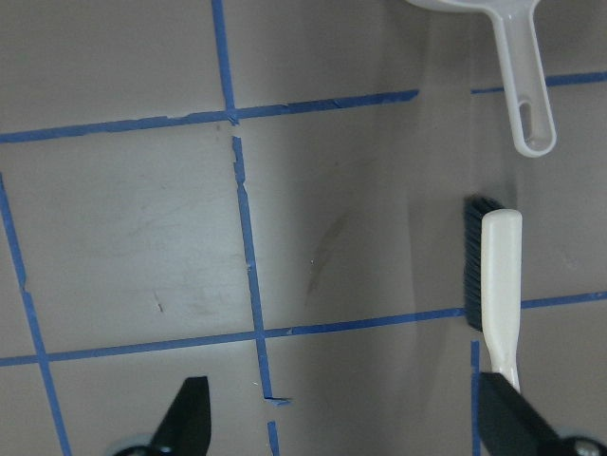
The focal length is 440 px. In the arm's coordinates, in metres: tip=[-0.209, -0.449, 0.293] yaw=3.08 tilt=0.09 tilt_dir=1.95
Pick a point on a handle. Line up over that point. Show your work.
Handle: pixel (534, 133)
Going straight down, the gripper lands at: (307, 227)
Gap right in the image ≈ 0.189 m
Gap up in the image ≈ 0.090 m
Image right, in the arm's axes = (cos(yaw), sin(yaw)) = (cos(3.08), sin(3.08)) = (-0.998, 0.062)
Image up, in the arm's axes = (-sin(yaw), cos(yaw)) = (-0.062, -0.998)
Move = gap right × image right + gap up × image up = 0.189 × (-0.998, 0.062) + 0.090 × (-0.062, -0.998) = (-0.194, -0.078) m
Target = tip + move = (-0.209, -0.449) + (-0.194, -0.078) = (-0.403, -0.527) m
Distance to move = √((-0.194)² + (-0.078)²) = 0.209 m
Lined up before moving (within 0.02 m)? 0.209 ≥ 0.02, so no
